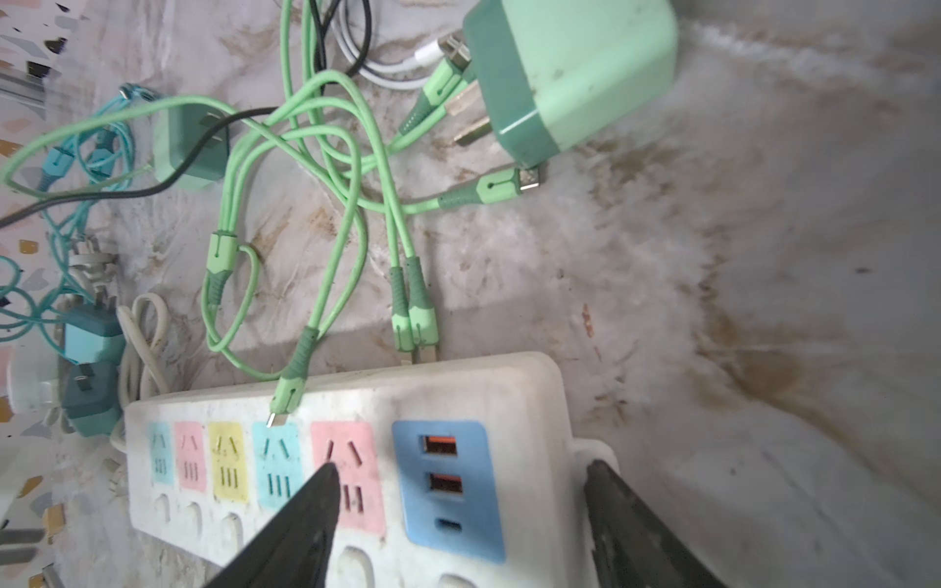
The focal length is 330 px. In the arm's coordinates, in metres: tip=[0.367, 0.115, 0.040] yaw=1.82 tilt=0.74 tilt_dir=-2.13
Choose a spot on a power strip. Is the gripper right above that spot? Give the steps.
Power strip: at (449, 444)
Going straight down, the gripper lands at: (465, 479)
Error right in the image ≈ -0.002 m
Error up in the image ≈ 0.011 m
Image right, in the arm's axes = (cos(yaw), sin(yaw)) = (cos(1.82), sin(1.82)) = (-0.247, 0.969)
Image up, in the arm's axes = (-sin(yaw), cos(yaw)) = (-0.969, -0.247)
Move = error right × image right + error up × image up = -0.002 × (-0.247, 0.969) + 0.011 × (-0.969, -0.247) = (-0.010, -0.005) m
New position = tip + move = (0.367, 0.115) + (-0.010, -0.005) = (0.357, 0.110) m
Distance to move = √((-0.010)² + (-0.005)²) = 0.011 m
Lined up (within 0.02 m)? 0.011 < 0.02, so yes
